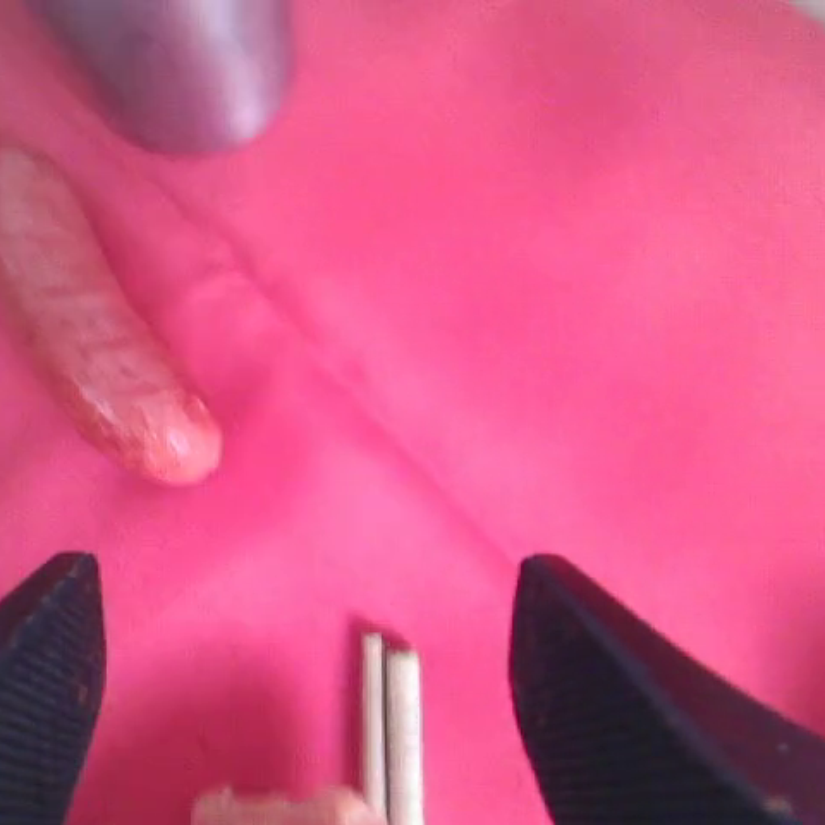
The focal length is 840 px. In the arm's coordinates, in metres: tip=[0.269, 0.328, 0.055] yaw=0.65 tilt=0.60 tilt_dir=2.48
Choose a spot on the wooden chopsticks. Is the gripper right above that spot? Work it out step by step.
Wooden chopsticks: pixel (387, 731)
Going straight down, the gripper lands at: (359, 600)
Error right in the image ≈ 0.006 m
Error up in the image ≈ -0.026 m
Image right, in the arm's axes = (cos(yaw), sin(yaw)) = (cos(0.65), sin(0.65)) = (0.796, 0.605)
Image up, in the arm's axes = (-sin(yaw), cos(yaw)) = (-0.605, 0.796)
Move = error right × image right + error up × image up = 0.006 × (0.796, 0.605) + (-0.026) × (-0.605, 0.796) = (0.021, -0.017) m
Target = tip + move = (0.269, 0.328) + (0.021, -0.017) = (0.290, 0.311) m
Distance to move = √(0.021² + (-0.017)²) = 0.027 m
Lined up (within 0.02 m)? 0.027 ≥ 0.02, so no
